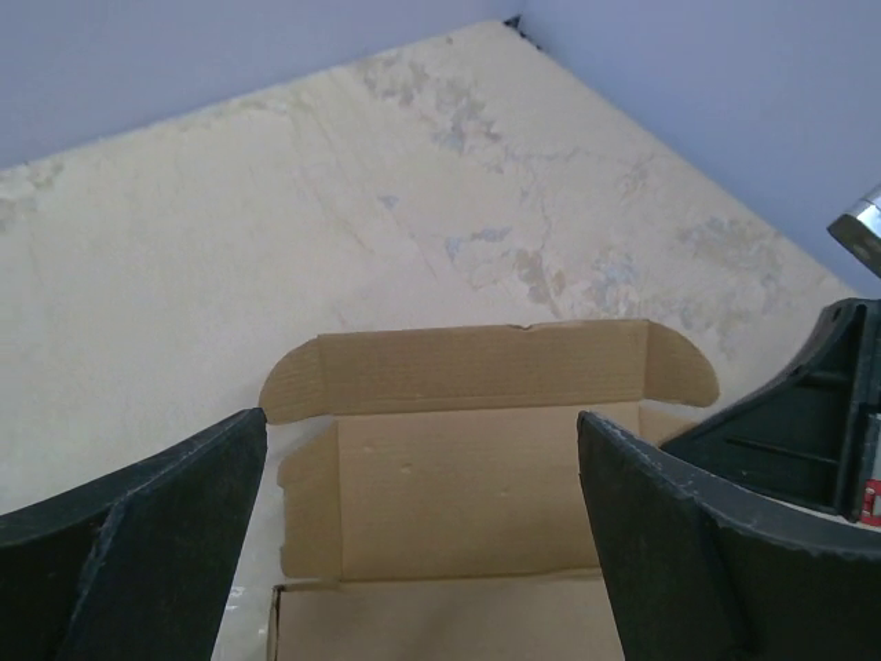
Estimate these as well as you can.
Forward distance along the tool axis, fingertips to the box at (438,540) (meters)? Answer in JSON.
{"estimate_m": 0.032}
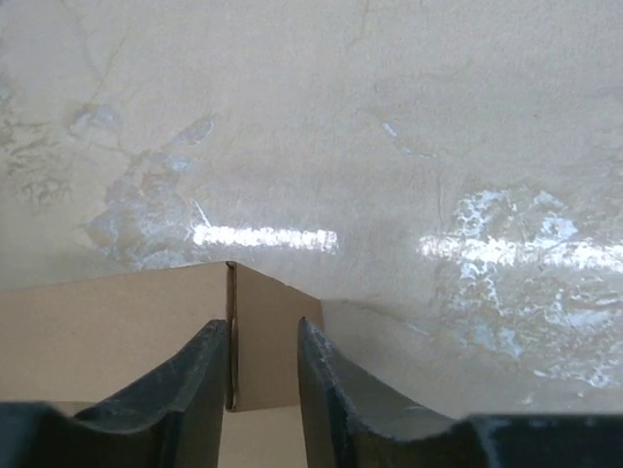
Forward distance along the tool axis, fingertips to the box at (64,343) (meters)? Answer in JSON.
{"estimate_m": 0.014}
